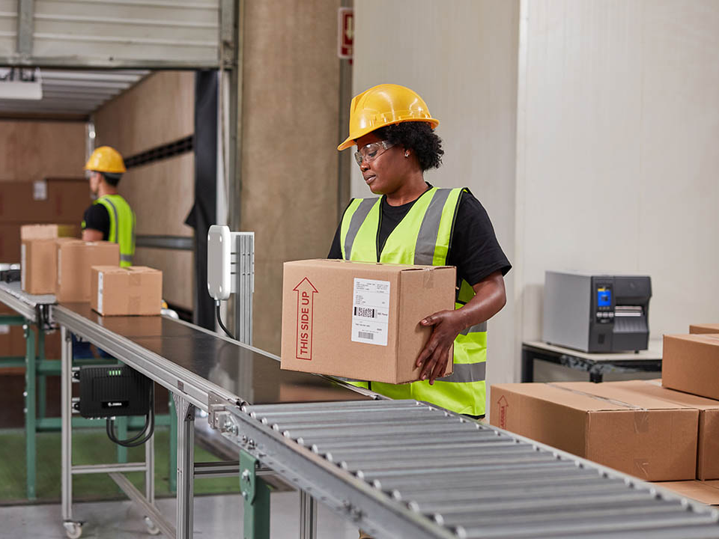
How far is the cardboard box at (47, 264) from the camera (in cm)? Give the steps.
Edges: (21, 242), (83, 242)
True span: about 33.1 cm
Span in pixels = 83 - 21 = 62 px
Focal length: about 930 px
Depth = focal length * true span / span in pixels = 930 * 33.1 / 62 = 496.5 cm
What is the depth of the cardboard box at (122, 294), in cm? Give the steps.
Edges: (90, 290), (162, 290)
True span: about 31.6 cm
Span in pixels = 162 - 90 = 72 px
Depth = focal length * true span / span in pixels = 930 * 31.6 / 72 = 408.2 cm
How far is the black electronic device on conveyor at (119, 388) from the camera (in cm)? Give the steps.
Edges: (78, 391), (152, 391)
True span: about 31.1 cm
Span in pixels = 152 - 78 = 74 px
Depth = focal length * true span / span in pixels = 930 * 31.1 / 74 = 390.9 cm
